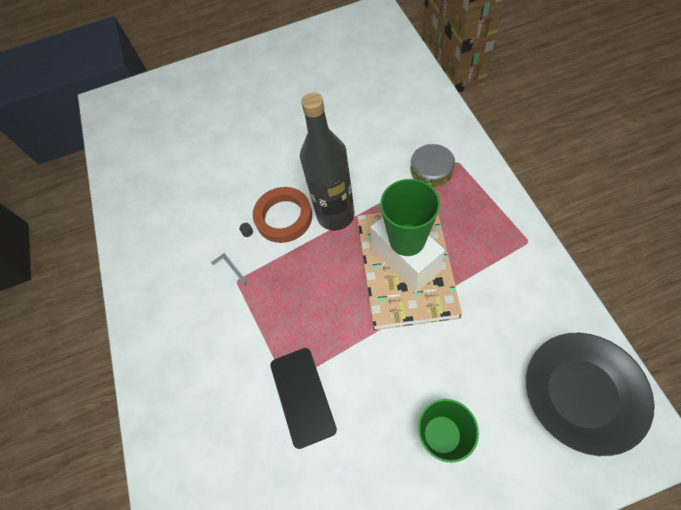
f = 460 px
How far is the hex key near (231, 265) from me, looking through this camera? approx. 33.9 inches
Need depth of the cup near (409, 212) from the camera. approx. 27.9 inches
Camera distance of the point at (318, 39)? approx. 44.2 inches
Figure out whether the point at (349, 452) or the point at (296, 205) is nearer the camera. the point at (349, 452)
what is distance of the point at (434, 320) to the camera approx. 30.8 inches
